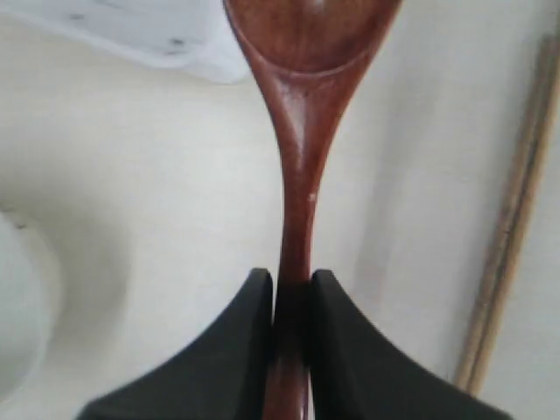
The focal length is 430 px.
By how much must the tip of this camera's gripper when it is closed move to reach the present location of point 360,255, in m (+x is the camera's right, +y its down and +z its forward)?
(0.042, -0.001, 0.110)

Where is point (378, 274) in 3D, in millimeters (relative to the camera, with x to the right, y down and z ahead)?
(53, 43, 231)

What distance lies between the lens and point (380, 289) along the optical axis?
23.2cm

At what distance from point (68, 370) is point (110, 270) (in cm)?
6.8

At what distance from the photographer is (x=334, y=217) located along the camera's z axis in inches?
9.03

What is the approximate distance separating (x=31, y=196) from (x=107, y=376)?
0.114 metres

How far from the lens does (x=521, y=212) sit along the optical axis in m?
0.217

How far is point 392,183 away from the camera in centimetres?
22.3

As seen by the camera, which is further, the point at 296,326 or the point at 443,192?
the point at 443,192

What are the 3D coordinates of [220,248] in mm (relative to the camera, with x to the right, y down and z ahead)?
(-33, 31, 239)

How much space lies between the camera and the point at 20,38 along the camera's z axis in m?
0.232

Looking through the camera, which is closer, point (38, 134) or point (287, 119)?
point (287, 119)

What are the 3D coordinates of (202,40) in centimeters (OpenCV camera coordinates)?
(-3.9, -7.8, 22.1)

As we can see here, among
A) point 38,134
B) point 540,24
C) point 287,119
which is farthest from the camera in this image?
point 38,134

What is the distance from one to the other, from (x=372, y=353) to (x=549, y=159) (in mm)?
184

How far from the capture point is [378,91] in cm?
21.7

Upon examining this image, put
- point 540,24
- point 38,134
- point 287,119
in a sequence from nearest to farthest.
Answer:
point 287,119, point 540,24, point 38,134

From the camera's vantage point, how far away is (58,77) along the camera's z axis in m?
0.234

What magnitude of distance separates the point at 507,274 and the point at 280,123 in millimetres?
176

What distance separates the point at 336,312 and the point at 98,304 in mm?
201

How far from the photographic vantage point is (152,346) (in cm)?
25.2

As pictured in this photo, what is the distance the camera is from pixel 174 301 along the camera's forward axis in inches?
9.71

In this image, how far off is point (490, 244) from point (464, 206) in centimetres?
2.4

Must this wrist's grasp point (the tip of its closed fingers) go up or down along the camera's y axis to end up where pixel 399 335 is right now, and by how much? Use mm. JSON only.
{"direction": "down", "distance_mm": 43}

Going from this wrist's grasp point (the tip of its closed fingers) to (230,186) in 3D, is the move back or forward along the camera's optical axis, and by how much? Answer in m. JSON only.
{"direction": "forward", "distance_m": 0.113}

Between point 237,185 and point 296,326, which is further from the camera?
point 237,185

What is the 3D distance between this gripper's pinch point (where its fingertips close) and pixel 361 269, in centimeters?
11.9
